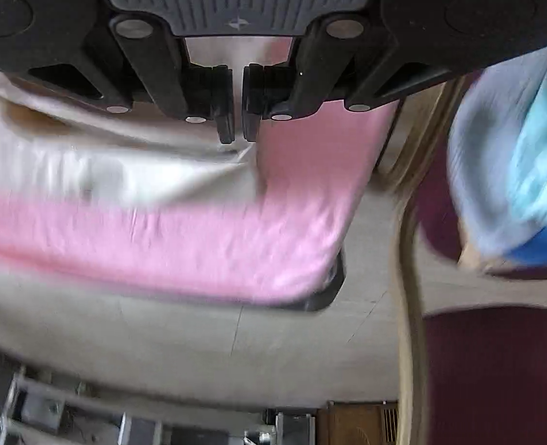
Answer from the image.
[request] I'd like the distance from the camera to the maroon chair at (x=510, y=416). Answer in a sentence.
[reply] The maroon chair at (x=510, y=416) appears at a camera distance of 28.9 cm.
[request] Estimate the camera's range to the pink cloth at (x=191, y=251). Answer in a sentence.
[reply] In camera coordinates, the pink cloth at (x=191, y=251) has a depth of 37.7 cm.
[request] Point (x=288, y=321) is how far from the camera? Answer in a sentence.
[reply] Point (x=288, y=321) appears at a camera distance of 122.6 cm.
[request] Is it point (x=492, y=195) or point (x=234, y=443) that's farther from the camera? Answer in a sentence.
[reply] As for point (x=492, y=195) and point (x=234, y=443), the farther away is point (x=234, y=443).
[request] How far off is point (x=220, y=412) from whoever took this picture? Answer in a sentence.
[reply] The camera sees point (x=220, y=412) at a depth of 194.7 cm.
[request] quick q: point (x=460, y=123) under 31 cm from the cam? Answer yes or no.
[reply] Yes.
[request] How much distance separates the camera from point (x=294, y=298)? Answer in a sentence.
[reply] The range from the camera to point (x=294, y=298) is 44.4 cm.
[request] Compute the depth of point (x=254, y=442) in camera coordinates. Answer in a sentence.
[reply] The photo places point (x=254, y=442) at a depth of 181.7 cm.
